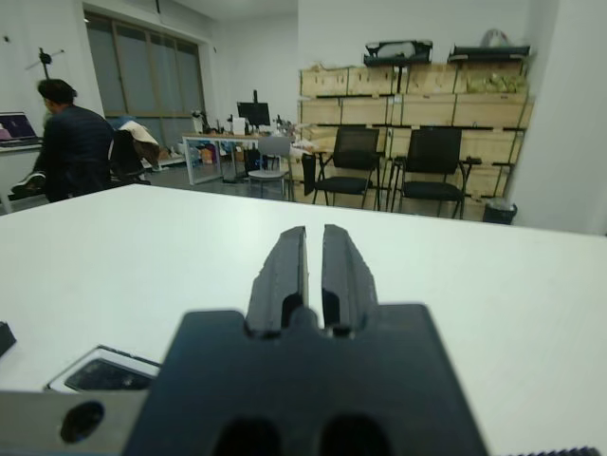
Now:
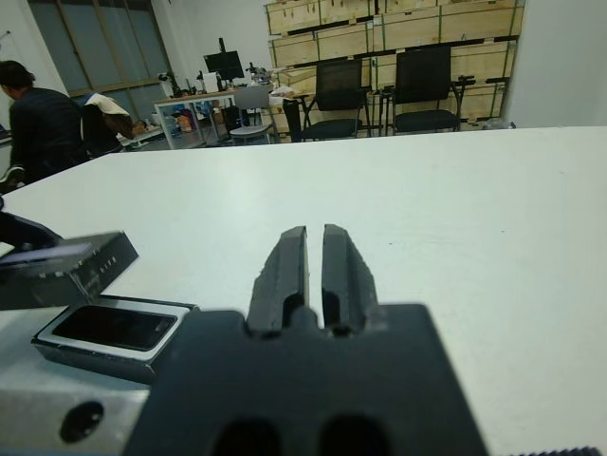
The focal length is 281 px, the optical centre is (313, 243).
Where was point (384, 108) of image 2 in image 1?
[394, 174]
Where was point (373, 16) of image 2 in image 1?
[394, 94]
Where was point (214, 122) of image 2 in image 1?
[235, 159]
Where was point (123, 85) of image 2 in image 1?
[157, 114]
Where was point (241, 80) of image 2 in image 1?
[267, 127]
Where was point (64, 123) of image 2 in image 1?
[95, 141]
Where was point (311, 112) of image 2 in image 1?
[326, 167]
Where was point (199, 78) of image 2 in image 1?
[229, 120]
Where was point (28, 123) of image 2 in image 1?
[61, 135]
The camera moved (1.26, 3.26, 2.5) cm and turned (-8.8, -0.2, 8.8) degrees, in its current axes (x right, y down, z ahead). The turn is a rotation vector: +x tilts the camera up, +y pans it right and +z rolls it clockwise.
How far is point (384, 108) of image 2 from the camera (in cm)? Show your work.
In image 1: (394, 174)
Lens distortion: small
With the camera's turn undone = (394, 174) rotated by (8.8, 0.2, -8.8) degrees = (384, 113)
Disparity in y = 113 - 108 = 5 px, too small to triangulate
Depth by eye ≈ 230.8 cm
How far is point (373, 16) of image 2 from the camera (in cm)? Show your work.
In image 1: (394, 94)
Lens distortion: small
With the camera's turn undone = (394, 94) rotated by (8.8, 0.2, -8.8) degrees = (374, 21)
Disparity in y = 21 - 16 = 5 px, too small to triangulate
Depth by eye ≈ 229.0 cm
